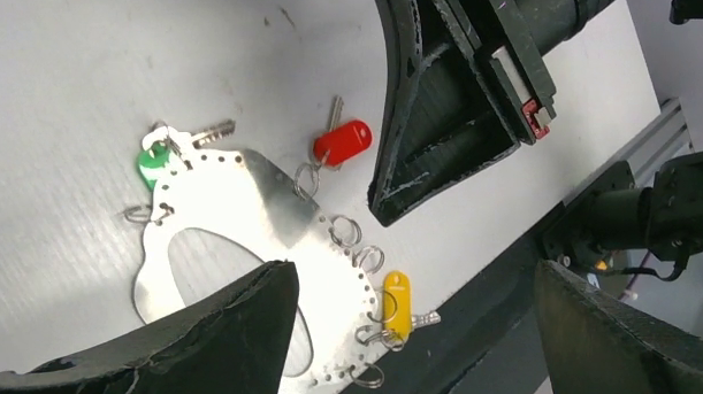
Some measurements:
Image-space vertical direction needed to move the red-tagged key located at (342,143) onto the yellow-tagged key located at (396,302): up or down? Down.
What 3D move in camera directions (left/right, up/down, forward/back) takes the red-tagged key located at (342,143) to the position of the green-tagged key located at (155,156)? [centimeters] Left 9.0 centimeters; down 1.7 centimeters; back 7.0 centimeters.
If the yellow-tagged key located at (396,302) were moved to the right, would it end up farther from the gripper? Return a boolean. False
